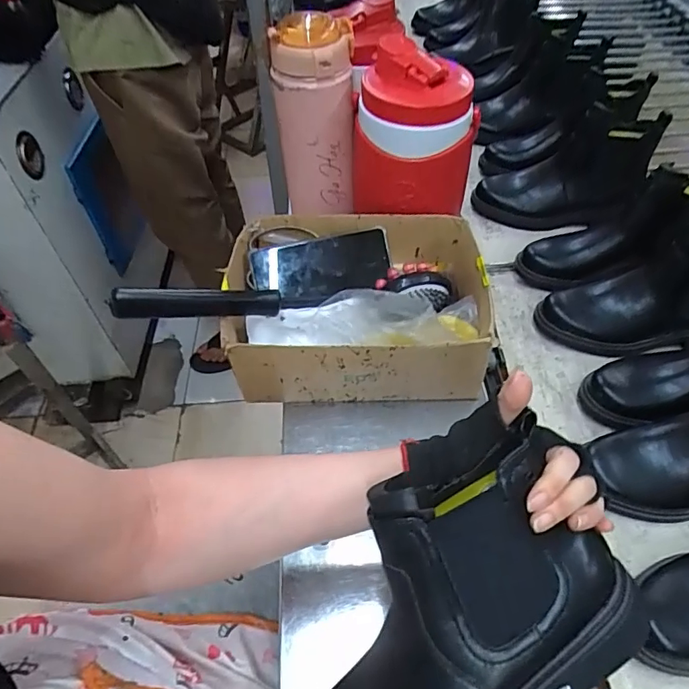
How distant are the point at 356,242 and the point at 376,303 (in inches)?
5.07

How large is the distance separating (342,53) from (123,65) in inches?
22.21

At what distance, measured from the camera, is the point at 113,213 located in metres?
1.255

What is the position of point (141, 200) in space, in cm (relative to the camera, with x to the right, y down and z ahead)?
(-46.8, -33.3, 121.2)

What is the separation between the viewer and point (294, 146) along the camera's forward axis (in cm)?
63.1

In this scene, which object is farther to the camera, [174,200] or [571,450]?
[174,200]

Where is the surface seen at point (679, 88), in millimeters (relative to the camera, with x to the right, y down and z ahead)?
(738, -564, 1084)

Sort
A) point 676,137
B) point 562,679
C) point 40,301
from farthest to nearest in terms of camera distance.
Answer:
1. point 40,301
2. point 676,137
3. point 562,679

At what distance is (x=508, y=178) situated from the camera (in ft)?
2.572

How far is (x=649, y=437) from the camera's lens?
49.2 cm

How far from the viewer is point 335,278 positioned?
593 millimetres

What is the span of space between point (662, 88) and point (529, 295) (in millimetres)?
778

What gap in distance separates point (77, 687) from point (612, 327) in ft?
2.078

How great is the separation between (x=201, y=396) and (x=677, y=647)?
1.260 m

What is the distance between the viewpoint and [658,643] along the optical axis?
1.240ft

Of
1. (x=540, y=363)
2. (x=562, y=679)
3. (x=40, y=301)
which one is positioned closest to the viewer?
(x=562, y=679)

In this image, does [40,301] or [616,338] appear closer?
[616,338]

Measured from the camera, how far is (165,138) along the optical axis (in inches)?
41.45

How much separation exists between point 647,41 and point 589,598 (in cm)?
147.0

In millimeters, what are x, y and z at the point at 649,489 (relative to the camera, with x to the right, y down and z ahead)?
(306, 146, 482)

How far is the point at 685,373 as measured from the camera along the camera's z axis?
20.74 inches

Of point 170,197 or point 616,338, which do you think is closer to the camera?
point 616,338

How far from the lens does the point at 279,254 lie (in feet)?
1.943
